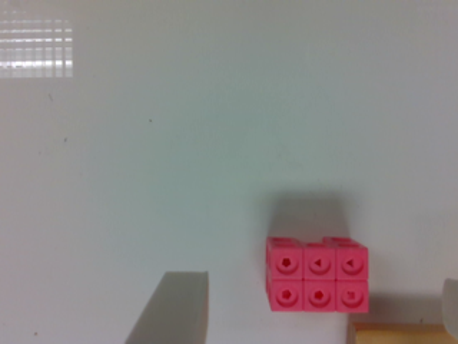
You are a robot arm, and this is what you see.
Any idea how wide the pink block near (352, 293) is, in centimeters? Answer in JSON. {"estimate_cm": 1.9}
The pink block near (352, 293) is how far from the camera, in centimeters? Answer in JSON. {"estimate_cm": 27.2}
